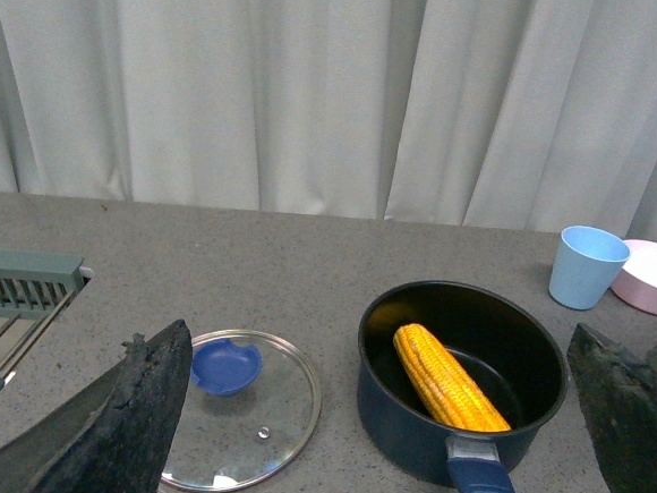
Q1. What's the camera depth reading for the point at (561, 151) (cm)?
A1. 64.9 centimetres

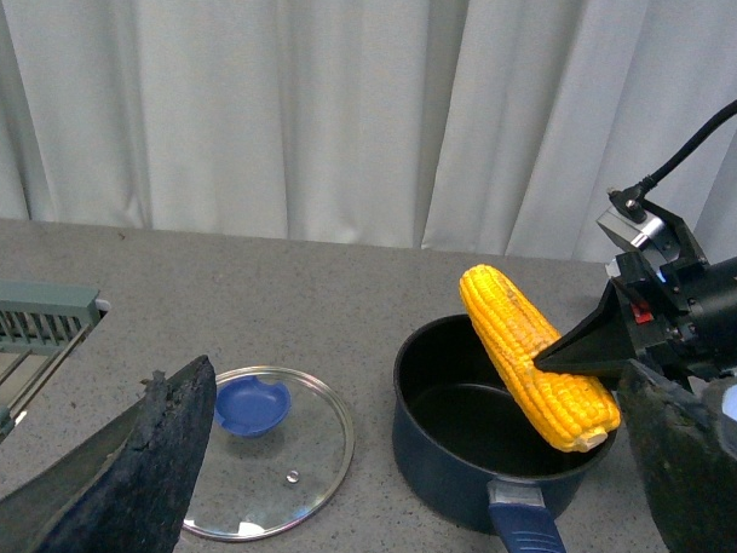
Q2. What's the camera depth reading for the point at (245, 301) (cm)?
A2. 58.2 centimetres

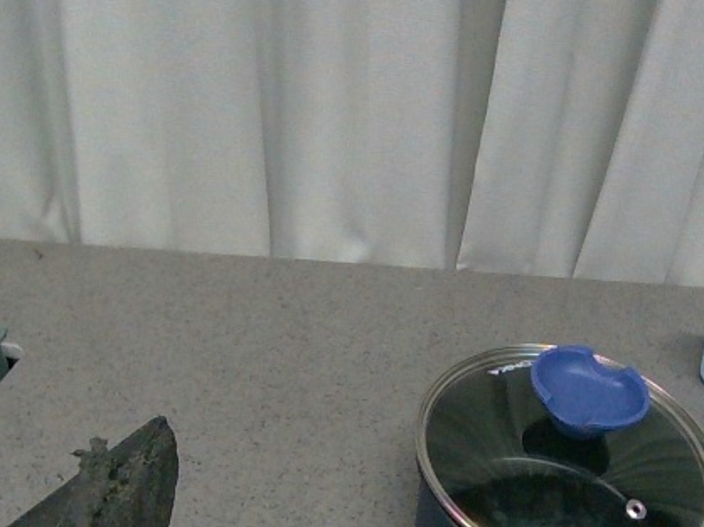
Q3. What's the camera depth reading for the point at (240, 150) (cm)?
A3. 66.5 centimetres

